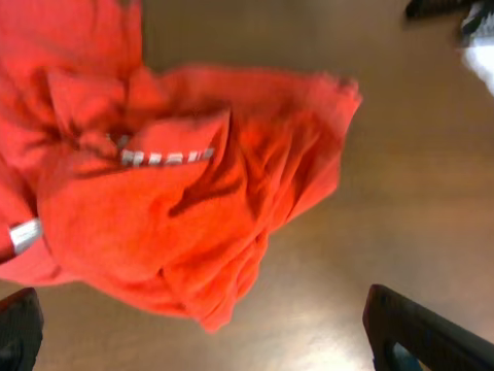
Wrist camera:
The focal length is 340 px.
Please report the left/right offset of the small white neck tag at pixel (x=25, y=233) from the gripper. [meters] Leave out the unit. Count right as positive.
-0.154
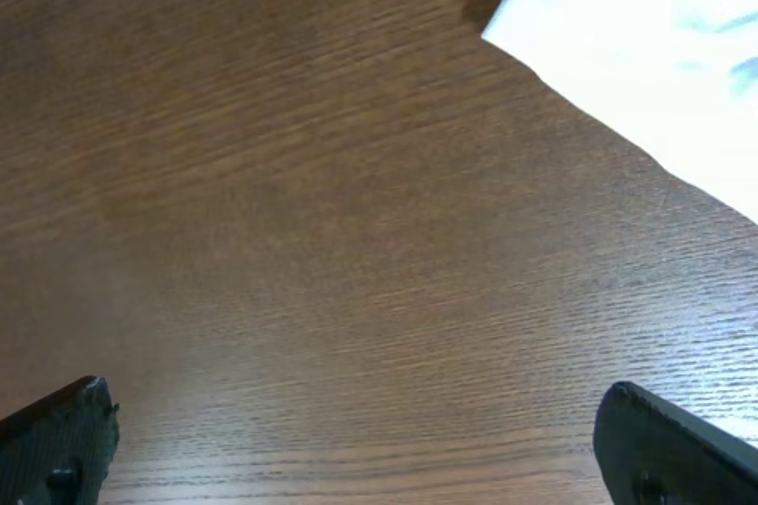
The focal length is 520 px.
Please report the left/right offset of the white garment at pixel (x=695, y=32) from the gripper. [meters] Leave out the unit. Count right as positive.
+0.113
